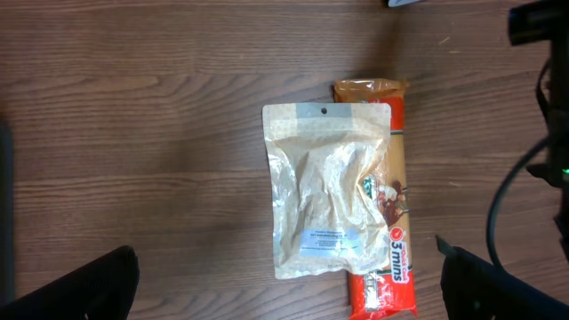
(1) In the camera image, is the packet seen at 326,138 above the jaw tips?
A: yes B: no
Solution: A
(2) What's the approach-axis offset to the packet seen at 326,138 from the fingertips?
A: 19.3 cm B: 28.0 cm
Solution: B
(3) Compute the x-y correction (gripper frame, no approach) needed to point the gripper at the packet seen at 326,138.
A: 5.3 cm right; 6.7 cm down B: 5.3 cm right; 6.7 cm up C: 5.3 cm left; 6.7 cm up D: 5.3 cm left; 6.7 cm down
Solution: A
